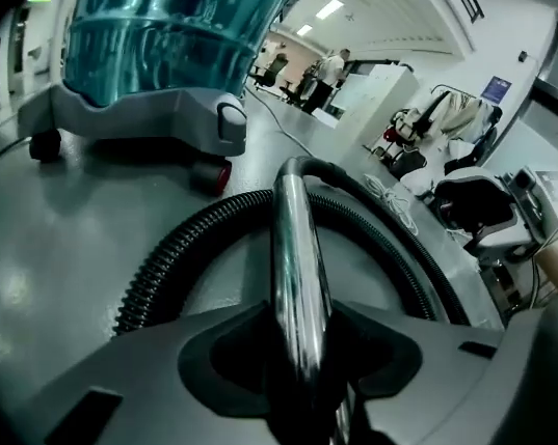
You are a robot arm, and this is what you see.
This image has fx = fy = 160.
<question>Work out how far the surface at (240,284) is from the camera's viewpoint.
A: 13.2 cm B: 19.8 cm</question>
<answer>A</answer>
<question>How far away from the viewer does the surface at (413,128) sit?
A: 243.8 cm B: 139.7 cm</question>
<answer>B</answer>
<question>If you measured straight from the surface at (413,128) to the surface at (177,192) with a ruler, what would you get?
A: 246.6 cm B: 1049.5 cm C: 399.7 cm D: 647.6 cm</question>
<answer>A</answer>
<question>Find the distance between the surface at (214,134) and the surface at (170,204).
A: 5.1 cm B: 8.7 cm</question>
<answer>B</answer>
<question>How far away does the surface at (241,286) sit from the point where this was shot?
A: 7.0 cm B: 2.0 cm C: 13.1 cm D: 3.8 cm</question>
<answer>C</answer>
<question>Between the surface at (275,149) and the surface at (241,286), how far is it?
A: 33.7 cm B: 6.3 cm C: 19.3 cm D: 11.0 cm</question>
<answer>A</answer>
